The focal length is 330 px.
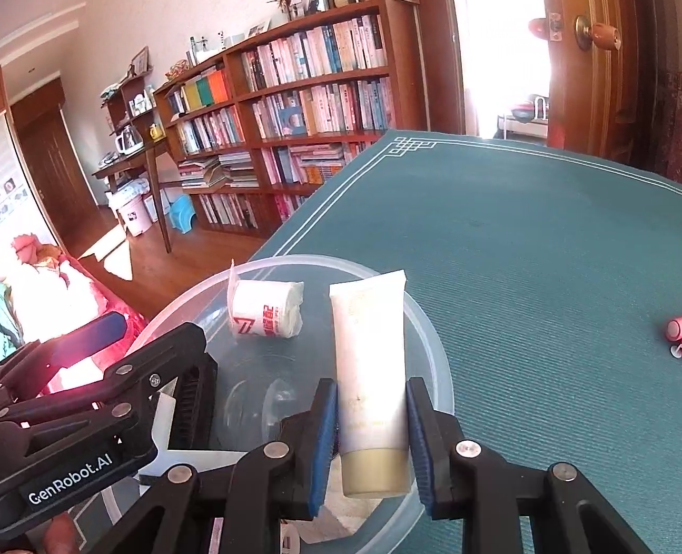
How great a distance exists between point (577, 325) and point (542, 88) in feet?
9.71

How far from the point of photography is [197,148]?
178.1cm

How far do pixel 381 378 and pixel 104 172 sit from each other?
3073 mm

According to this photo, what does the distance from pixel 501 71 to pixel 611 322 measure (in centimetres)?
312.9

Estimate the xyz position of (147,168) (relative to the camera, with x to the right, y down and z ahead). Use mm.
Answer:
(-1281, -734, 1778)

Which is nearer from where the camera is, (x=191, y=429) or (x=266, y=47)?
(x=191, y=429)

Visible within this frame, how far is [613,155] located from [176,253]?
230.9 centimetres

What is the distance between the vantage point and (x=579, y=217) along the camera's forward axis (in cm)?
25.8

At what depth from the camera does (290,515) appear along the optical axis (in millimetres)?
60

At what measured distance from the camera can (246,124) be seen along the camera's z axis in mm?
1404

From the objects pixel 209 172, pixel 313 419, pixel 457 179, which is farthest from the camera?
pixel 209 172

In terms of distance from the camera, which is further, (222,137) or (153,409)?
(222,137)

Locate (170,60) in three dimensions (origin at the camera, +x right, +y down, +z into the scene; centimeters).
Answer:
(-118.3, -149.2, 160.5)

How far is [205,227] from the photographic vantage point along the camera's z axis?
2183mm

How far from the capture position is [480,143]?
0.44 m

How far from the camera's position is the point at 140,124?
194.9 centimetres

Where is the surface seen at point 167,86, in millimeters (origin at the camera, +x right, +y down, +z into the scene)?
(-1065, -1168, 1498)

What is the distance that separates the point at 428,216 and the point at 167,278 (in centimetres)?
186.6

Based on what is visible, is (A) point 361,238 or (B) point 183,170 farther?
(B) point 183,170

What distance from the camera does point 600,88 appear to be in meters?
0.41

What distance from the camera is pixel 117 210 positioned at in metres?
2.43

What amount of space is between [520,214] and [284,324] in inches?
9.63

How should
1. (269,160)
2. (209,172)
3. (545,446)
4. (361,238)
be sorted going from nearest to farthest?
(545,446), (361,238), (269,160), (209,172)
